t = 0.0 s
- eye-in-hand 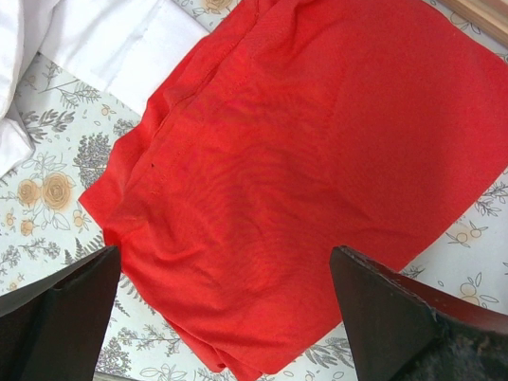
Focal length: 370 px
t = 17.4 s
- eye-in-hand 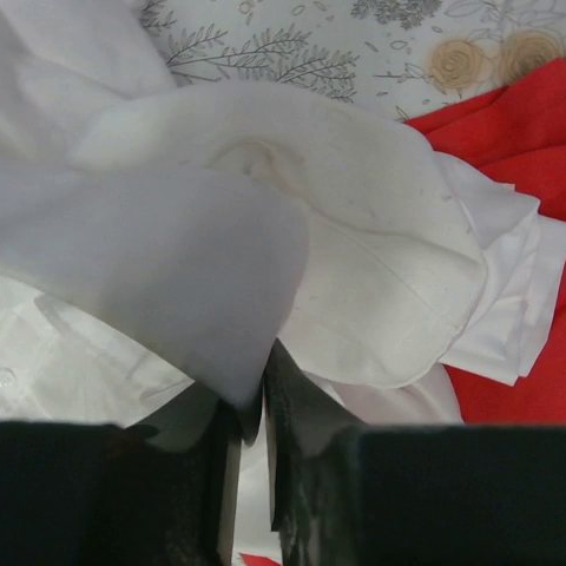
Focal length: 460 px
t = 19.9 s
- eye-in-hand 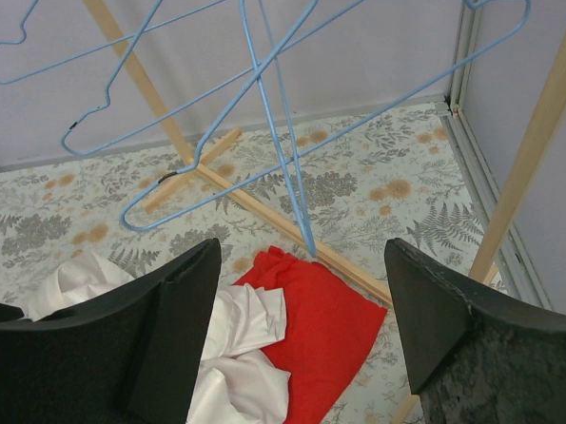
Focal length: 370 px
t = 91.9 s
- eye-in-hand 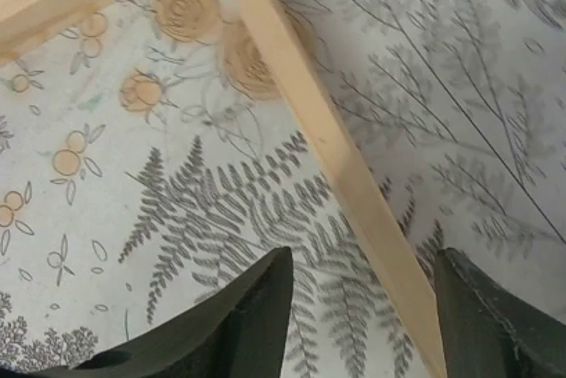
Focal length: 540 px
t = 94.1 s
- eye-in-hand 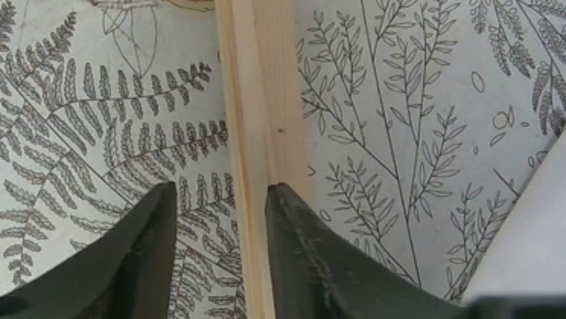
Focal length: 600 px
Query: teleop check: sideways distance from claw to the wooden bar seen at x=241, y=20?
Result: 0.5 cm to the right
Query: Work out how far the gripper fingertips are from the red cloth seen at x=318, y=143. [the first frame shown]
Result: 15.8 cm
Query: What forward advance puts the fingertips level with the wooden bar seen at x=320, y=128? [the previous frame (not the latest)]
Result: 4.9 cm
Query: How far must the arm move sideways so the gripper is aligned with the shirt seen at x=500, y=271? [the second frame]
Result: 10.2 cm to the right
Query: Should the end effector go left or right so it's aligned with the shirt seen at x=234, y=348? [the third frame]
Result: left
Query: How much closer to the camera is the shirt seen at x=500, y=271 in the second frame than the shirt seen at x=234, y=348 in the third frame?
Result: 32.6 cm
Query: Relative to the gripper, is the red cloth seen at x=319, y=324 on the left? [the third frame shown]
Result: no
